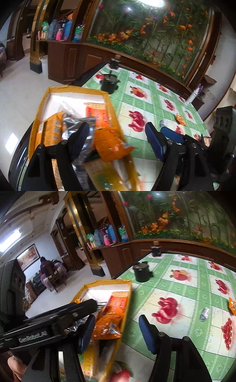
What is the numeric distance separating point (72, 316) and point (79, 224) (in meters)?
2.224

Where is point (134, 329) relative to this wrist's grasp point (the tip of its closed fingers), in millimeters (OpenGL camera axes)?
(40, -50, -69)

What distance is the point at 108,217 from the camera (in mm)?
1115

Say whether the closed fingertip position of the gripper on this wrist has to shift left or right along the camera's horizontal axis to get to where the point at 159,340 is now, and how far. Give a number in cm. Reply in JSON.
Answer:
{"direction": "right", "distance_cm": 3.9}

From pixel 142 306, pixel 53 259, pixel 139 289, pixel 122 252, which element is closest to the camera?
pixel 142 306

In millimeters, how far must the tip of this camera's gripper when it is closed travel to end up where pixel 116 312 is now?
89

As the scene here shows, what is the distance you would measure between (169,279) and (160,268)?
9.4 centimetres

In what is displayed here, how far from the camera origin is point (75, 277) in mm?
2872

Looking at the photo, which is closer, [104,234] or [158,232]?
[158,232]

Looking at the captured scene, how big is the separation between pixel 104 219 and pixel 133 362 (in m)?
2.124

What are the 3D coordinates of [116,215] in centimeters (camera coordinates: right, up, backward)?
(-0.1, 131.6, -112.7)

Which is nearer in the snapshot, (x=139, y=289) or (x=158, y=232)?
(x=139, y=289)

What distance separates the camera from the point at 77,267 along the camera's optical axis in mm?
3407

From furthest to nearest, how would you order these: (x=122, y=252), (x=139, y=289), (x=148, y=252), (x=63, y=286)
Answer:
(x=63, y=286) → (x=122, y=252) → (x=148, y=252) → (x=139, y=289)

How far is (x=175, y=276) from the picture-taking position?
0.289 metres

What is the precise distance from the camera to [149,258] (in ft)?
1.560

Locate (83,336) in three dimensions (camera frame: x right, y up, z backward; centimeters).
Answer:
(-3.1, -4.2, -7.3)

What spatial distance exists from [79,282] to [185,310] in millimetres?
2580

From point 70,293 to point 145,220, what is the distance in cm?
224.0

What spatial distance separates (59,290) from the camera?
2.557 m

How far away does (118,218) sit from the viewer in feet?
3.822

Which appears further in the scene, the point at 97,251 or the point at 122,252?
the point at 97,251

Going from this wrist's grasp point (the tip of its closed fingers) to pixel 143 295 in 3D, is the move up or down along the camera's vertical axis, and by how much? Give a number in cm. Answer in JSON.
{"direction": "up", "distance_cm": 2.8}

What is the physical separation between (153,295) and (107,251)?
1436mm

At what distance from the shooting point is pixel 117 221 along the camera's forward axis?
1.181 metres

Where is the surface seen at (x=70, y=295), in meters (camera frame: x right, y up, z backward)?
(-1.151, -0.067, -2.045)

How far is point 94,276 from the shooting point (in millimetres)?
2398
